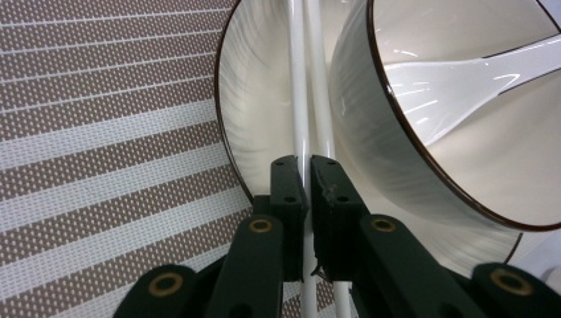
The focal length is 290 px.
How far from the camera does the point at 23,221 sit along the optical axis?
0.343ft

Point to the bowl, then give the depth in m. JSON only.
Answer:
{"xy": [371, 113], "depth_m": 0.088}

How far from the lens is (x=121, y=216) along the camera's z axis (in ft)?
0.379

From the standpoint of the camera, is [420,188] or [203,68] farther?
[203,68]

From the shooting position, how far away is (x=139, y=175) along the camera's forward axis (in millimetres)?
122

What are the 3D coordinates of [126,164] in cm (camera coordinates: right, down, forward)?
(-6.5, 0.2, 12.1)

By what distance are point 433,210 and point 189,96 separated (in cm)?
11.4

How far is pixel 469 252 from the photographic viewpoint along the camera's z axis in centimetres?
14.4

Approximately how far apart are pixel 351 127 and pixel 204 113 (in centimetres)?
7.3

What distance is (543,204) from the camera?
0.109 m

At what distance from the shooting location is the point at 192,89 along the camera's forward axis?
0.140 m

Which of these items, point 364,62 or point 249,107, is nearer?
point 364,62

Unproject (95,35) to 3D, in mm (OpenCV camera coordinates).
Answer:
(-85, -57, 131)

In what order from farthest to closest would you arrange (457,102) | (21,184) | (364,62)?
(457,102) > (21,184) > (364,62)

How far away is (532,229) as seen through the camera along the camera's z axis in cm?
8.8

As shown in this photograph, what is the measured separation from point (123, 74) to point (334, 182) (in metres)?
0.109

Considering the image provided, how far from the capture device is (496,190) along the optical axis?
131mm

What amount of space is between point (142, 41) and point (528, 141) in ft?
0.622

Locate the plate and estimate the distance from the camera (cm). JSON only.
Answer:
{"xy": [254, 100], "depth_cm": 13.7}
